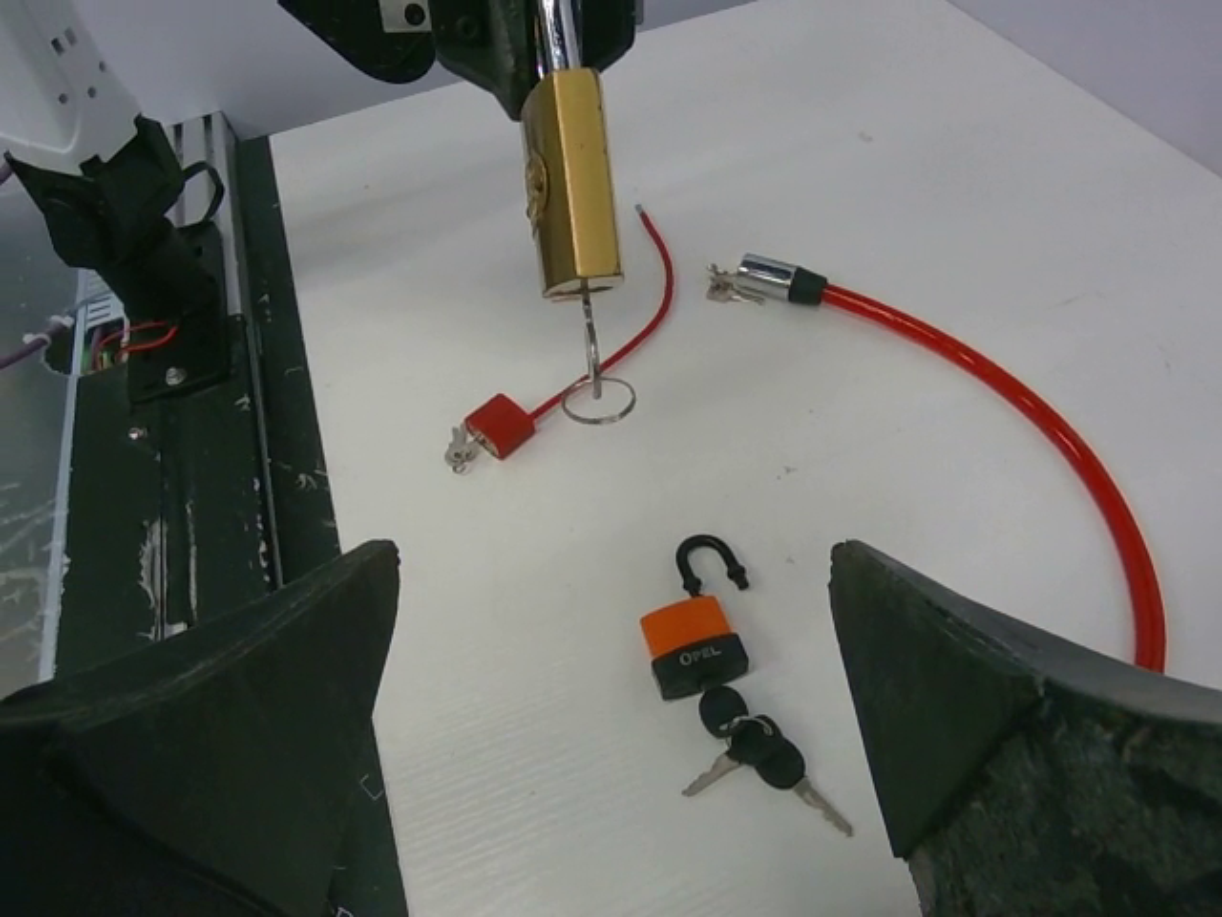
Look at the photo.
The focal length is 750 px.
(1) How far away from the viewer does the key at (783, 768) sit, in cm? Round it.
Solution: The camera is 34 cm from the key at (783, 768).
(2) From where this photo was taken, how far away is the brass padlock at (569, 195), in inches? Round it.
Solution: Depth: 6 in.
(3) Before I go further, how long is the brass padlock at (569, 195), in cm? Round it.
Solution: My estimate is 4 cm.
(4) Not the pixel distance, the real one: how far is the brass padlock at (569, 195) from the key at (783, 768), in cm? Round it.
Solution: Estimated: 29 cm.
